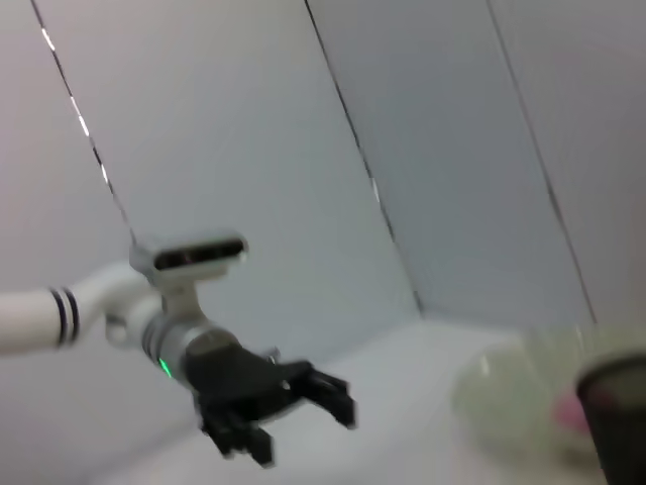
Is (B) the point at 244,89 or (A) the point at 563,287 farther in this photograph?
(B) the point at 244,89

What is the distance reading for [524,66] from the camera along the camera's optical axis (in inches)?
25.85

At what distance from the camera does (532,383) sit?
618 mm

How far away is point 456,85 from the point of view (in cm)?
76.2

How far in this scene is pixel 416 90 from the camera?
0.837 metres

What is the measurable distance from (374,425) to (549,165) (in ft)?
1.139

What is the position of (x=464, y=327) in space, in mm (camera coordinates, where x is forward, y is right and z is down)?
(849, 187, 116)

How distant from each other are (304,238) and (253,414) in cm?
54.1

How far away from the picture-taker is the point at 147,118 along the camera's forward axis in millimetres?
920

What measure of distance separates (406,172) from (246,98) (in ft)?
0.913

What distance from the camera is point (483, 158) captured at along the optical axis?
77.4 centimetres

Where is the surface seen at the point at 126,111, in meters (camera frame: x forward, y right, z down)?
(0.909, -0.300, -0.195)

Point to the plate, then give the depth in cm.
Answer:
(505, 389), 61.7 cm

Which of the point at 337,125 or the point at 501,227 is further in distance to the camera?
the point at 337,125

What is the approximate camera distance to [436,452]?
579 millimetres

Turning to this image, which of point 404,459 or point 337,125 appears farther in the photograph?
point 337,125

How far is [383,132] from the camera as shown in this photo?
0.959 meters

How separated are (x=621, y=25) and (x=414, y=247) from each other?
536 mm
